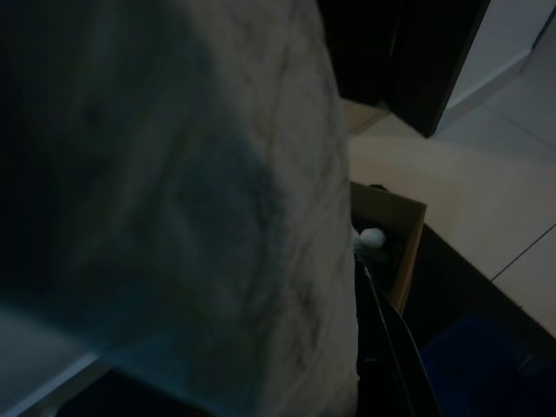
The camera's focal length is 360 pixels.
sensor-to-spot at pixel 266,302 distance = 68 mm
the spot at pixel 483,106 distance from lens = 962 mm
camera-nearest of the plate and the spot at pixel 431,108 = not found
box position in the image = 409,252
